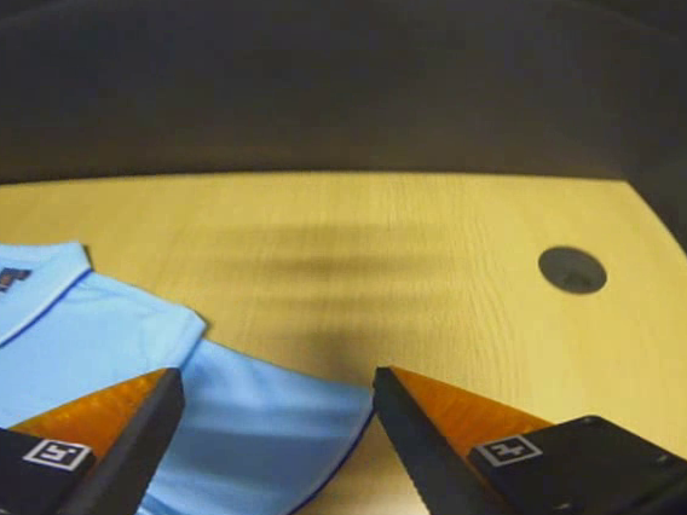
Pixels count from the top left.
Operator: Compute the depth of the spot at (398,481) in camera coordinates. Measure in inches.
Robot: roughly 6.2 inches
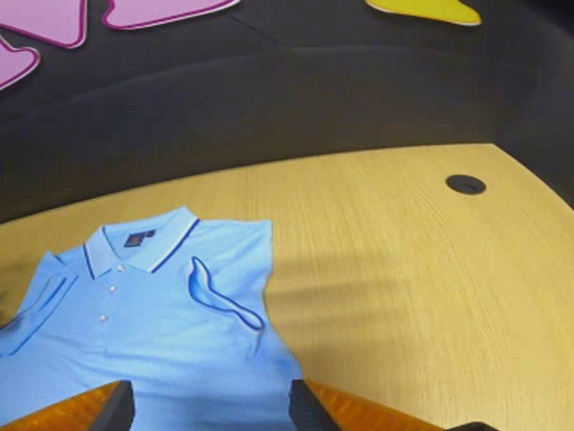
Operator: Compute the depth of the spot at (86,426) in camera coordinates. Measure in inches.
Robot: roughly 2.7 inches
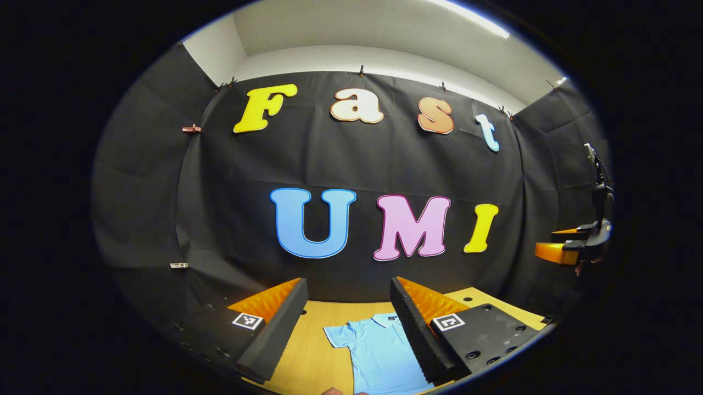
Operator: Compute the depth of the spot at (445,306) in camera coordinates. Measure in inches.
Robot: roughly 3.2 inches
